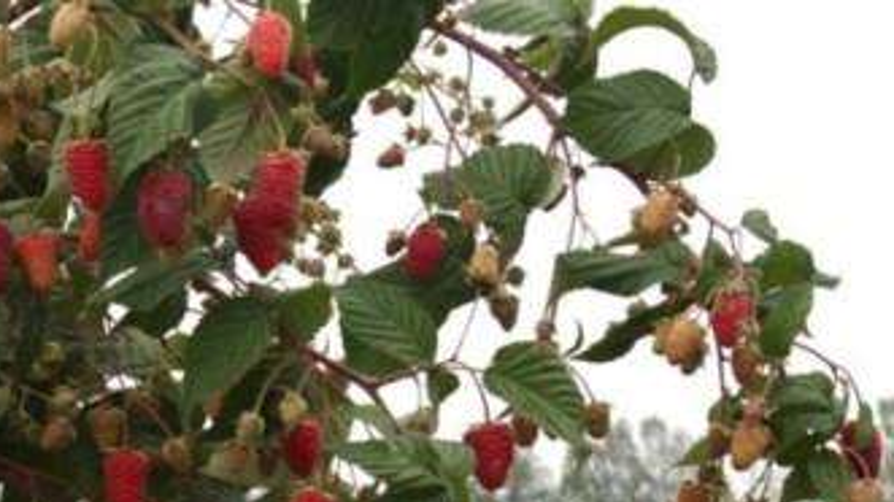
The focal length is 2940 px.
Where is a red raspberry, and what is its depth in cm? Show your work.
Pixel: (166, 209)
Endpoints: (166, 171), (166, 249)
Span in the image = 249 - 171 = 78 px
True span ≈ 2.5 cm
Depth = focal length × true span / span in the image = 2940 × 2.5 / 78 = 94.2 cm
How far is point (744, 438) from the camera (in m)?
0.99
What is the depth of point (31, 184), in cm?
110.9
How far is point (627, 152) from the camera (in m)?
1.03
